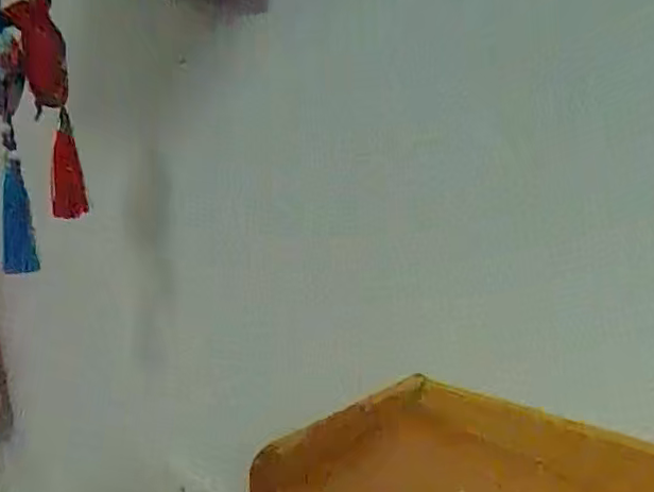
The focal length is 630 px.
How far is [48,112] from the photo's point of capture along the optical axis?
0.46m

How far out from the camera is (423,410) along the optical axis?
41.9cm

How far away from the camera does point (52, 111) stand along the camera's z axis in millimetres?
464

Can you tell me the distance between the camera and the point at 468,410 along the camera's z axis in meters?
0.41

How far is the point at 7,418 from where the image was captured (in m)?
1.01

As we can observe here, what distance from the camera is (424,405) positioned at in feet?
1.38
